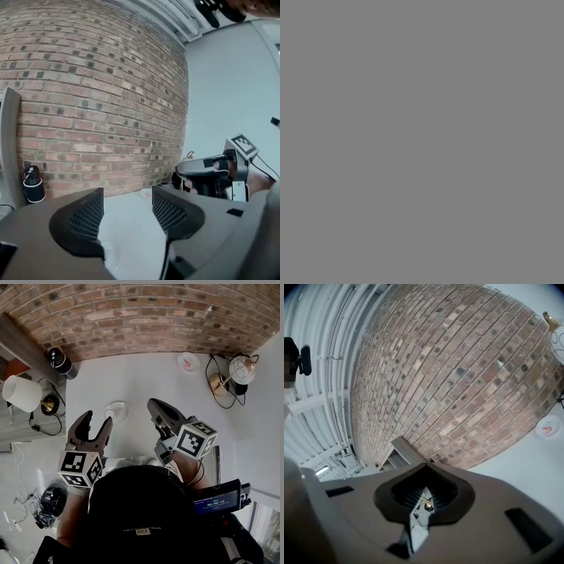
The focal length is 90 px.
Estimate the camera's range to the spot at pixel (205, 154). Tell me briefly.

Around 84.6 centimeters.

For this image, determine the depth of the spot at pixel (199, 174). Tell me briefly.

Close to 15.5 centimeters.

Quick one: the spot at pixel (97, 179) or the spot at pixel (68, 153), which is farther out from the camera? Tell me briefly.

the spot at pixel (97, 179)

